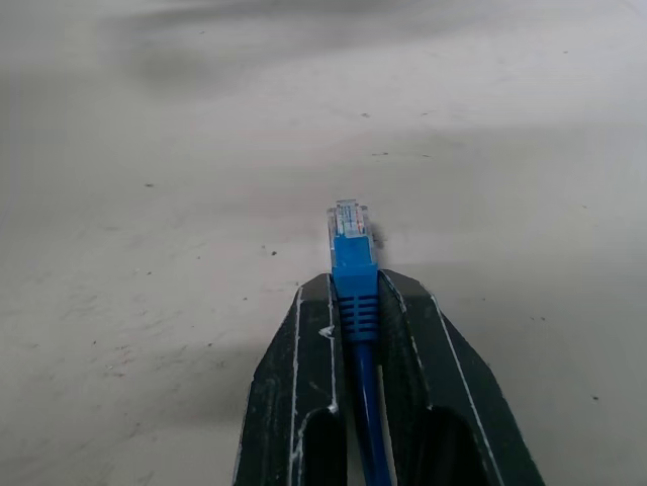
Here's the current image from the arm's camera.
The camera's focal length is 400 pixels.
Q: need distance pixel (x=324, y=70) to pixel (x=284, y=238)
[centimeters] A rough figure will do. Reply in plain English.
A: From pixel (x=324, y=70) to pixel (x=284, y=238) it is 8 centimetres.
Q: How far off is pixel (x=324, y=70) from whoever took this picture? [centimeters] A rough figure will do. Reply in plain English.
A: From the lens, pixel (x=324, y=70) is about 16 centimetres away.
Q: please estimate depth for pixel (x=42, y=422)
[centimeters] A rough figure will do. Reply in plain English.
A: Measured from the camera, pixel (x=42, y=422) is 9 centimetres away.
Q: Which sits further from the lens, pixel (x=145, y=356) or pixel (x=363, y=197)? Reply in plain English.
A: In this photo, of pixel (x=363, y=197) and pixel (x=145, y=356), the more distant one is pixel (x=363, y=197).
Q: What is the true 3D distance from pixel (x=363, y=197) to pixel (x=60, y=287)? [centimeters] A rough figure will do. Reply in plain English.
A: The Euclidean distance from pixel (x=363, y=197) to pixel (x=60, y=287) measures 9 centimetres.
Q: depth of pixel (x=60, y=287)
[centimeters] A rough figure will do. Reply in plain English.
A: From where the picture was taken, pixel (x=60, y=287) is about 11 centimetres away.
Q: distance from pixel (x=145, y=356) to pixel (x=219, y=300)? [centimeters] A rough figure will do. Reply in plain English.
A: From pixel (x=145, y=356) to pixel (x=219, y=300) it is 2 centimetres.
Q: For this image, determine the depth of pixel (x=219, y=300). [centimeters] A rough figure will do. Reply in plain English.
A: Looking through the camera, pixel (x=219, y=300) is about 10 centimetres away.
